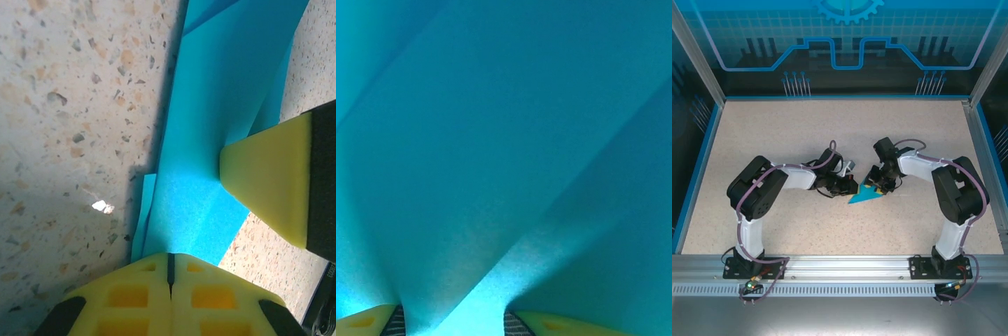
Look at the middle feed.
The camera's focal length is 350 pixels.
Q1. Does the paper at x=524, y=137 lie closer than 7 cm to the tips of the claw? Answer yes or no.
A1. Yes.

